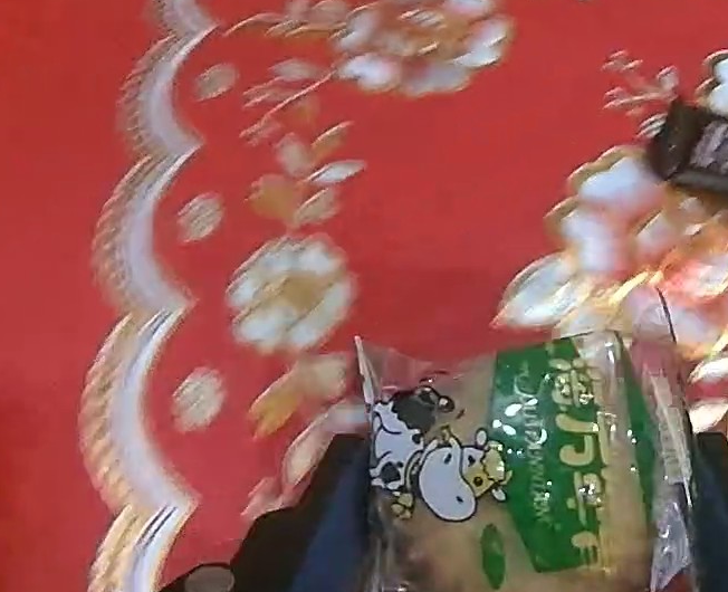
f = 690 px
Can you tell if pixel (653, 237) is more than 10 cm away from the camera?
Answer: yes
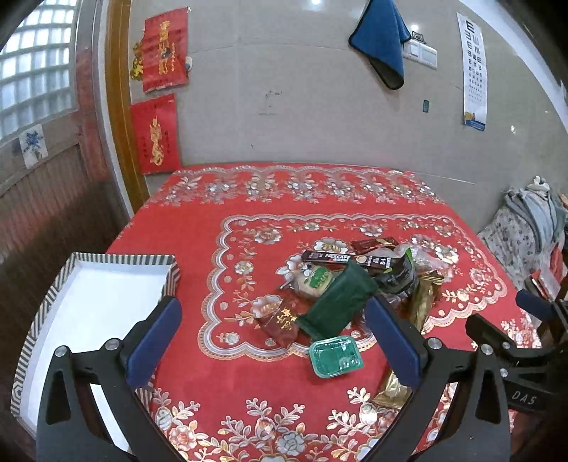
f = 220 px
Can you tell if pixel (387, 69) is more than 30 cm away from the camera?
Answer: yes
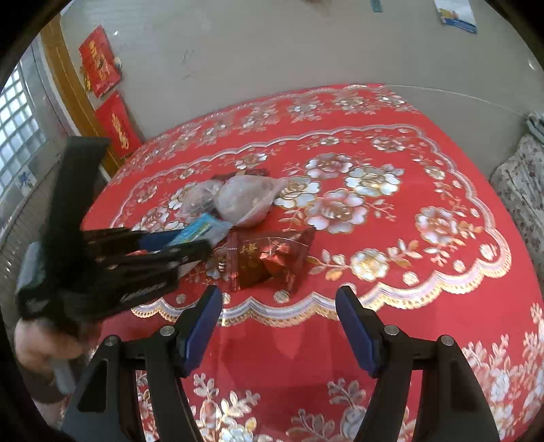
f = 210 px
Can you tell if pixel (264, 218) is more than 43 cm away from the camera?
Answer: no
